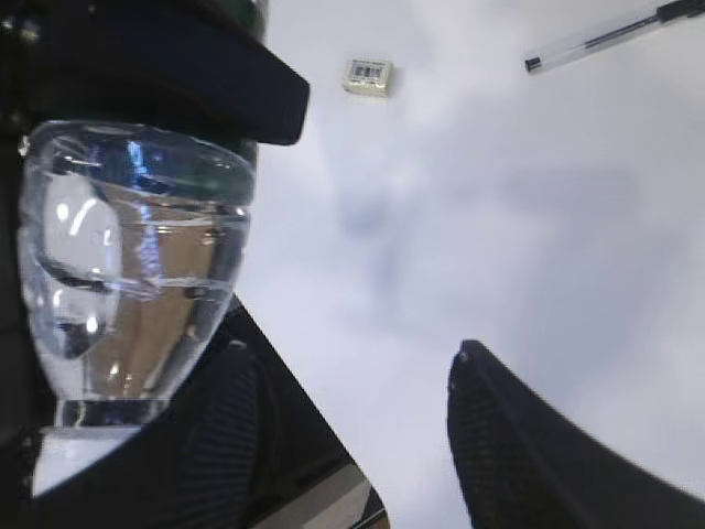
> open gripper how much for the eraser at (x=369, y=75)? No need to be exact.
25 millimeters
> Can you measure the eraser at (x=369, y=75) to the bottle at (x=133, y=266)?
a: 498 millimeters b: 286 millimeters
b: 286 millimeters
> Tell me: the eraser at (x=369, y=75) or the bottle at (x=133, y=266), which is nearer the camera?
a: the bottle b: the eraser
a: the bottle
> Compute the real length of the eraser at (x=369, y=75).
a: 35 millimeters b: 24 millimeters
a: 35 millimeters
